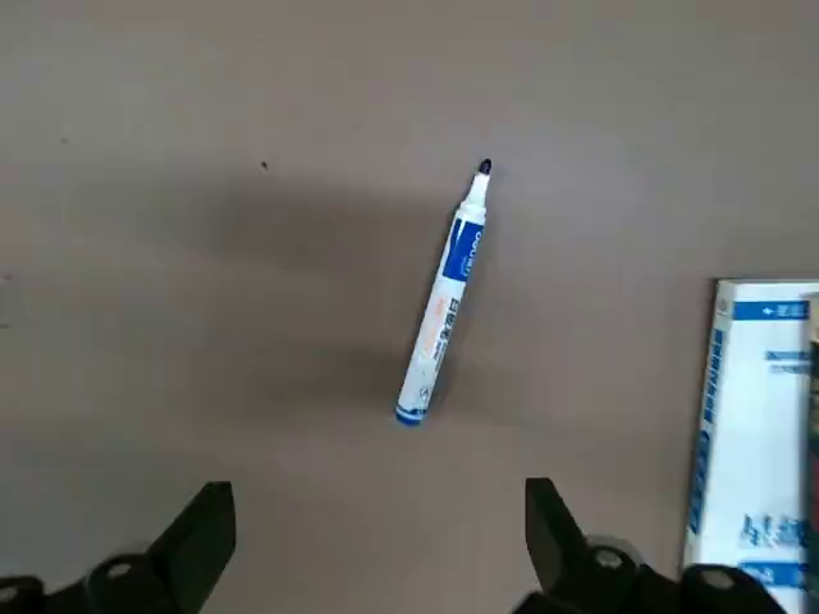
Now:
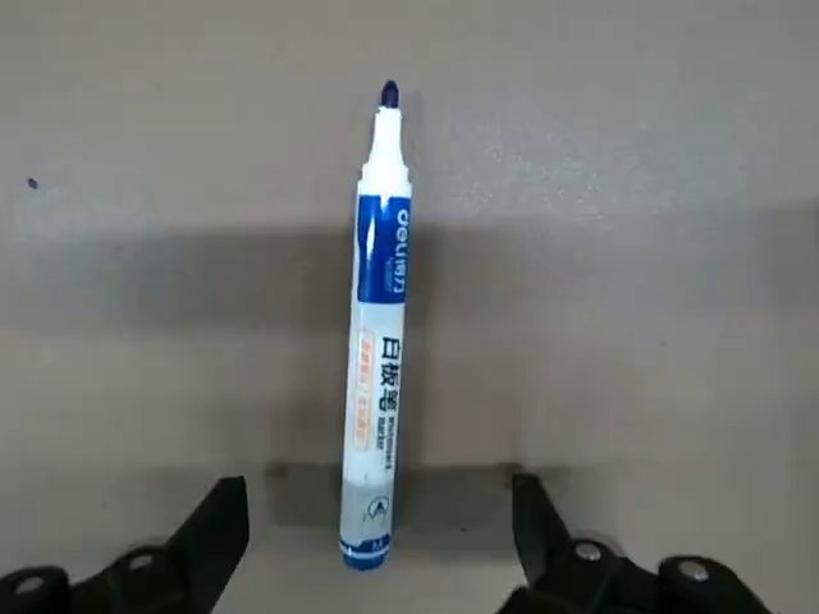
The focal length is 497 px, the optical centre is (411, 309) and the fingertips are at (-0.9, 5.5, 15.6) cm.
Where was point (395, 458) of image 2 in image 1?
[440, 368]
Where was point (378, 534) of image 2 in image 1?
[421, 406]
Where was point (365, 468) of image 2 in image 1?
[423, 368]
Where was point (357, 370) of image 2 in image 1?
[432, 312]
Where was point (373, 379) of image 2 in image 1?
[440, 319]
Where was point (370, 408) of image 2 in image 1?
[434, 335]
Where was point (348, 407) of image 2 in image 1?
[421, 330]
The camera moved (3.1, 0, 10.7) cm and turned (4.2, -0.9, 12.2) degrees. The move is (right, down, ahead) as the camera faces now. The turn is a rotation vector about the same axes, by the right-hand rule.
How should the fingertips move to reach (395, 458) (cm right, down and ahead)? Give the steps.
In image 1: (440, 368)
Lens distortion: small
With the camera's turn undone = (440, 368) rotated by (-4.2, 0.9, -12.2) degrees = (464, 397)
Shift in x = 464 - 395 = 69 px
Pixels from centre = 464 - 411 = 53 px
Depth = (focal length * move right - pixels from centre * move ahead) / shift = (497 * 3.1 - 53 * 10.7) / 69 = (1540.7 - 567.1) / 69 = 973.6 / 69 = 14.1 cm
Right of the camera = (x - centre x) * depth / focal length = (395 - 411) * 14.1 / 497 = -0.5 cm
Down from the camera = (y - centre y) * depth / focal length = (458 - 309) * 14.1 / 497 = 4.2 cm
From the fingertips = (right, down, depth) - fingertips = (-0.5, 4.2, 14.1) - (-0.9, 5.5, 15.6) = (0.4, -1.3, -1.5) cm
Between the fingers? maybe
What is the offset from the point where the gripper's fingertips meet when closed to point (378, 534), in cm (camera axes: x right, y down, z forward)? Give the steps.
In image 1: (421, 406)
Lens distortion: small
With the camera's turn undone = (421, 406) rotated by (-4.2, 0.9, -12.2) degrees = (454, 439)
Shift in y = 439 - 534 = -95 px
Pixels from centre = 439 - 309 = 130 px
Depth = (focal length * move down - pixels from centre * move ahead) / shift = (497 * 0 - 130 * 10.7) / (-95) = (0 - 1391) / (-95) = -1391 / (-95) = 14.6 cm
Right of the camera = (x - centre x) * depth / focal length = (378 - 411) * 14.6 / 497 = -1.0 cm
Down from the camera = (y - centre y) * depth / focal length = (534 - 309) * 14.6 / 497 = 6.6 cm
From the fingertips = (right, down, depth) - fingertips = (-1.0, 6.6, 14.6) - (-0.9, 5.5, 15.6) = (-0.1, 1.1, -1.0) cm
Between the fingers? maybe
